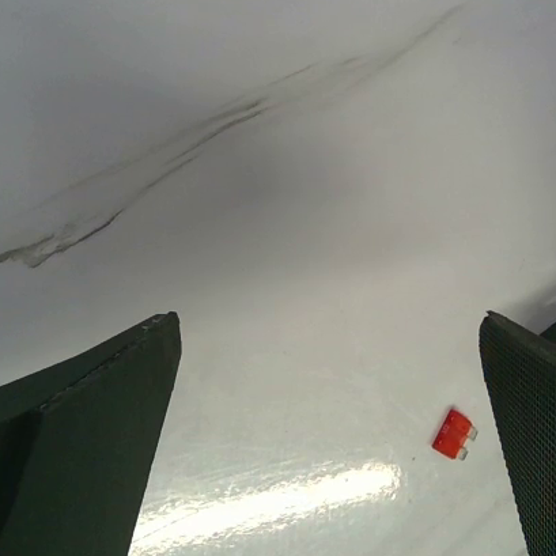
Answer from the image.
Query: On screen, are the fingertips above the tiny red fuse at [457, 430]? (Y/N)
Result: Y.
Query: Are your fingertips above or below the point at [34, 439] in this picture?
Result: Above.
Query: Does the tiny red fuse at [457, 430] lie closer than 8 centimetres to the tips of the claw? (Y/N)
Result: N.
